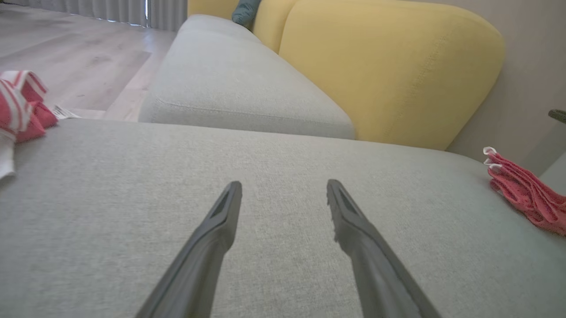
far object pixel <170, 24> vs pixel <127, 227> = pixel <170, 24>
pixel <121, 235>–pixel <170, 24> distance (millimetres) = 3648
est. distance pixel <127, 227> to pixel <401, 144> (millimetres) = 659
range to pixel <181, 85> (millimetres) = 481
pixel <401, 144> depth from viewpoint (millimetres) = 617
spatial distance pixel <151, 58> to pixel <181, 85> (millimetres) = 1657
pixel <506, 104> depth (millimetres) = 578
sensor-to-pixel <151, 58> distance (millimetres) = 1714
